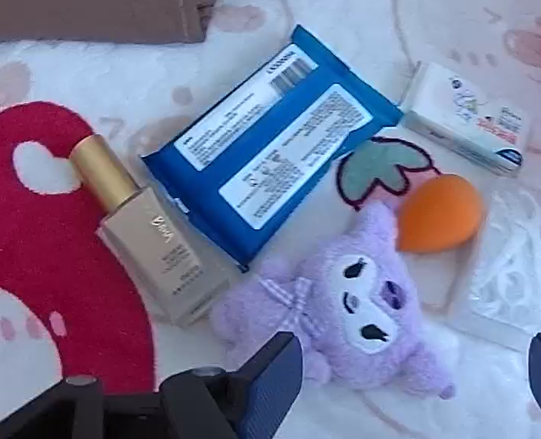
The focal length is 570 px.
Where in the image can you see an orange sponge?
(443, 213)

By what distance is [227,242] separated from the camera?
0.301 meters

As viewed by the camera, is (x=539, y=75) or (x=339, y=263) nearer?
(x=339, y=263)

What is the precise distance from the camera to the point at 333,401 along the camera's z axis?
0.926 feet

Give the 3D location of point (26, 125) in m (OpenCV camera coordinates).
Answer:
(-0.146, -0.053, 0.314)

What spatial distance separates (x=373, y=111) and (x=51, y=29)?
0.670 feet

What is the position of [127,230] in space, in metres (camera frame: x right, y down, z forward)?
(-0.072, 0.006, 0.281)

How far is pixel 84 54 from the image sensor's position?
333mm

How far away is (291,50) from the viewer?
32.5 centimetres

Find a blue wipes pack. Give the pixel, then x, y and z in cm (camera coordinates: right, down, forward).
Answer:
(274,144), at (0.2, -4.1, 31.4)

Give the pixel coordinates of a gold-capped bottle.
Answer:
(147, 229)

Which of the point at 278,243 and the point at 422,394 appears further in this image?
the point at 278,243

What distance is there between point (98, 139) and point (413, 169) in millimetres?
184

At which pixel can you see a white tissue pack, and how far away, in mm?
[470, 121], 329 mm

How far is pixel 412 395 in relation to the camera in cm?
28.6

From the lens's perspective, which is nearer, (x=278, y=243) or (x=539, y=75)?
(x=278, y=243)

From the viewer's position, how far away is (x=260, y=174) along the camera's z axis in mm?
310

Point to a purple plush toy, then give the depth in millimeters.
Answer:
(359,302), 267 millimeters

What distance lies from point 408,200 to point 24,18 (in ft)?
0.840

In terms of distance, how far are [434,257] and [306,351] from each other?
102mm

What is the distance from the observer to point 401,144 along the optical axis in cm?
33.9

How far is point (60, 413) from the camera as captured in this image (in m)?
0.092
